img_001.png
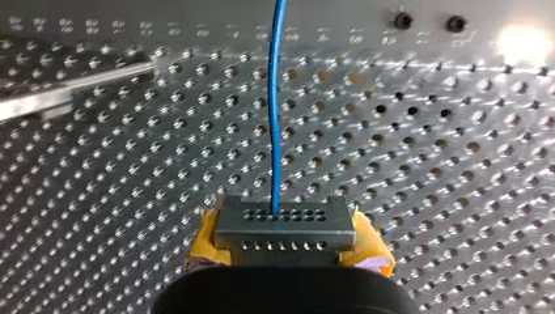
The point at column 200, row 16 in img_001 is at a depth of 0.258 meters.
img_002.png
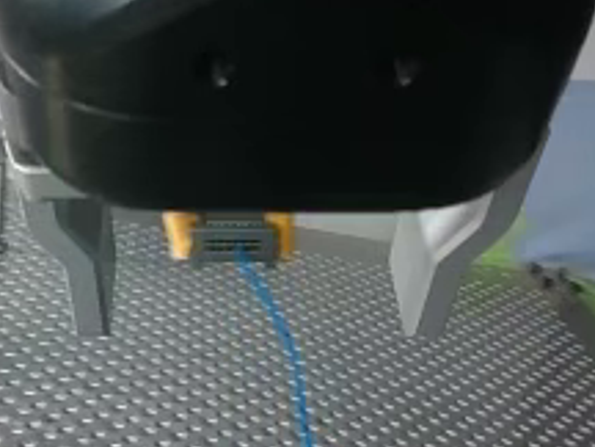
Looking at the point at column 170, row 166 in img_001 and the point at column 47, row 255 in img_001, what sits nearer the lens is the point at column 170, row 166 in img_001.
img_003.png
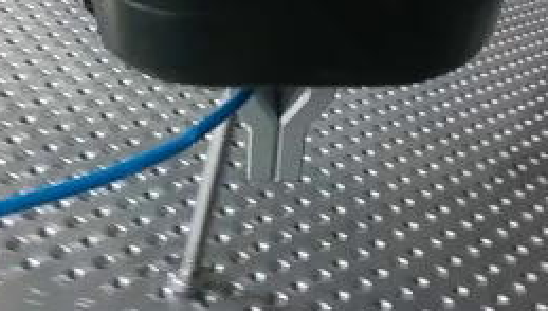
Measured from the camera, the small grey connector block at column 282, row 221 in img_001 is 0.117 meters away.
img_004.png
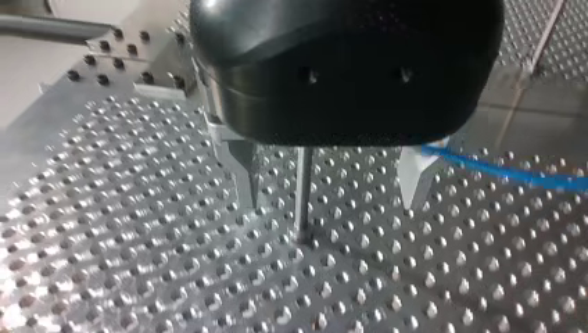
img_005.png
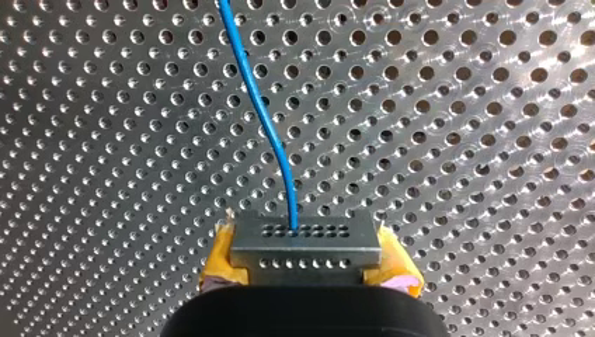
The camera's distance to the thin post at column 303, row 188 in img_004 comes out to 0.245 meters.
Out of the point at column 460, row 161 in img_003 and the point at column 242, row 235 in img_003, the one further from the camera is the point at column 460, row 161 in img_003.
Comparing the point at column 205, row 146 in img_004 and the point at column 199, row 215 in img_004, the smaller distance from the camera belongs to the point at column 199, row 215 in img_004.
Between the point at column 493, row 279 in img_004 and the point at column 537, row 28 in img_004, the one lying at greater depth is the point at column 537, row 28 in img_004.
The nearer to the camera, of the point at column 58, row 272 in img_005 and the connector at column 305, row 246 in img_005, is the connector at column 305, row 246 in img_005.
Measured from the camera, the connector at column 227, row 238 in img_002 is 0.423 meters away.
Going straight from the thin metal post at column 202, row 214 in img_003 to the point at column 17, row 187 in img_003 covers 0.108 meters.
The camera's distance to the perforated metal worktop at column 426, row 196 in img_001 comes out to 0.276 meters.
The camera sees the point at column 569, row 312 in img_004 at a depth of 0.241 meters.
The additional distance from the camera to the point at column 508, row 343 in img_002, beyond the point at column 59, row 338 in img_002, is 0.155 meters.
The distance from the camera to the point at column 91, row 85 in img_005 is 0.294 meters.
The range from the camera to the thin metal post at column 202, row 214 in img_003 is 0.260 meters.
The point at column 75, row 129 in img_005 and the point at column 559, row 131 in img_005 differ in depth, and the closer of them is the point at column 559, row 131 in img_005.
